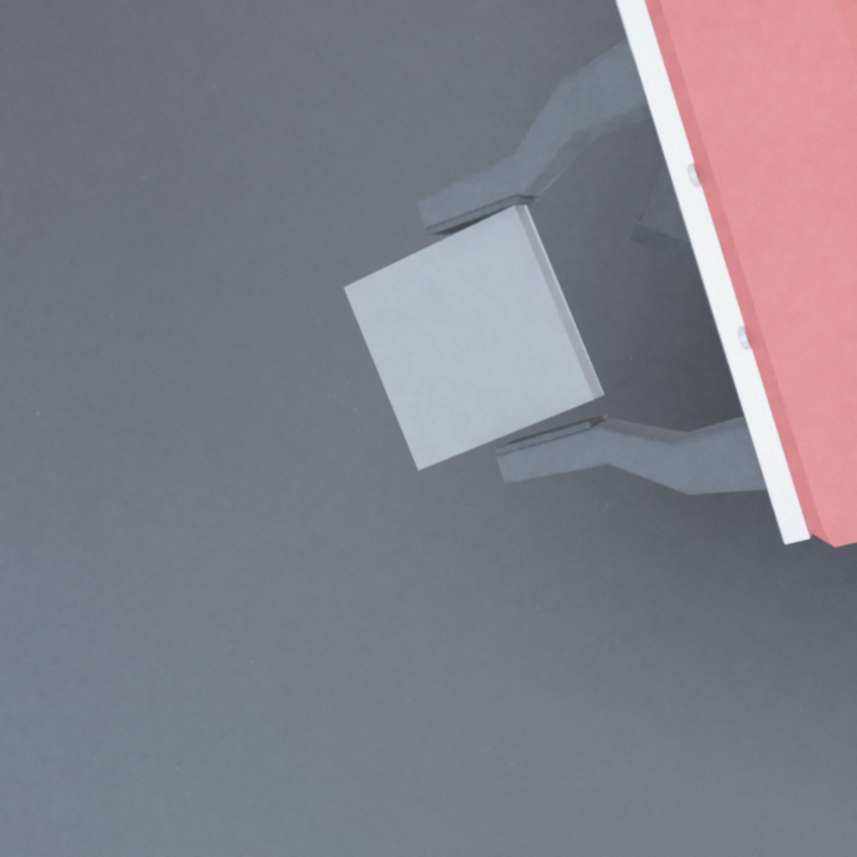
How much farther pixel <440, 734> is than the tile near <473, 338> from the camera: 927 mm.
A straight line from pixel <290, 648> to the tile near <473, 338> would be 977 mm long.
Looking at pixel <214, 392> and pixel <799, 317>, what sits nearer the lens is pixel <799, 317>.
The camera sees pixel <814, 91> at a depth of 265 mm.
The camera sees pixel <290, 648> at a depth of 1256 mm.
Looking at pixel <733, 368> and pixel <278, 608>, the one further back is pixel <278, 608>.
